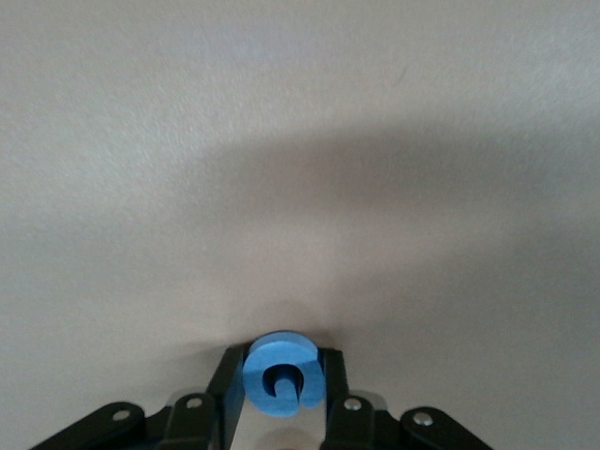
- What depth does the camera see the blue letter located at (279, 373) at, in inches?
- 5.9 in from the camera.
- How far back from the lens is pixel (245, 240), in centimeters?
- Estimated at 15.0 cm.
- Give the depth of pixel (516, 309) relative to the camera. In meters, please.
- 0.150 m, roughly.
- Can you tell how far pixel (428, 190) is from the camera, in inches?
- Roughly 5.7 in.
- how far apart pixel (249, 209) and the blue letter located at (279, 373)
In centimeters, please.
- Looks like 6.3 cm.
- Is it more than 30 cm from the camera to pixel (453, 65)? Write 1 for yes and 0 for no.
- 0
